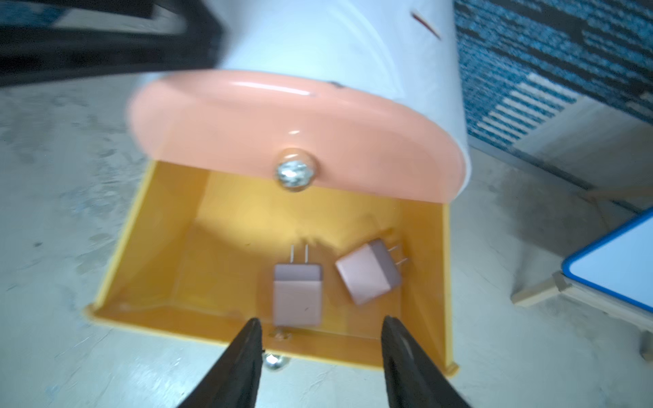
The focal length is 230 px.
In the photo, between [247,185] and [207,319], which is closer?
[207,319]

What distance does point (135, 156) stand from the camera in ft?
1.134

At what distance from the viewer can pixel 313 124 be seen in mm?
104

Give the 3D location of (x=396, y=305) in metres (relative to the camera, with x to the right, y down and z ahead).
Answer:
(0.069, 0.090, 0.213)

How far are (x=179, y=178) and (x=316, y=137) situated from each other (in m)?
0.139

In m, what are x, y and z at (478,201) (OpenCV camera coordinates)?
(0.243, 0.000, 0.358)

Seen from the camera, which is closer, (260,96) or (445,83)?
(260,96)

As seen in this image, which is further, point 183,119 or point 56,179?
point 56,179

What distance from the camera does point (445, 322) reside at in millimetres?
146

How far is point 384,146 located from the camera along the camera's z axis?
112 millimetres

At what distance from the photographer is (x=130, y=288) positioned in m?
0.157

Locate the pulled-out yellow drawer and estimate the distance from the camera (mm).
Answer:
[149,239], 168 mm

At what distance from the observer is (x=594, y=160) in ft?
1.175

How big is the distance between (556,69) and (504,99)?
63 mm

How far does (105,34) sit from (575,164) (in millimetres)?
568

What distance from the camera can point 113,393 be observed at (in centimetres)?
26.6

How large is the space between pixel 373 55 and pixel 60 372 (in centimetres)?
44.6

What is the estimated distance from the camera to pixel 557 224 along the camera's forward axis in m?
0.357

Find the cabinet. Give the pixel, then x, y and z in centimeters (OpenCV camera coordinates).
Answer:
(317, 43), at (-0.2, -6.4, 9.9)
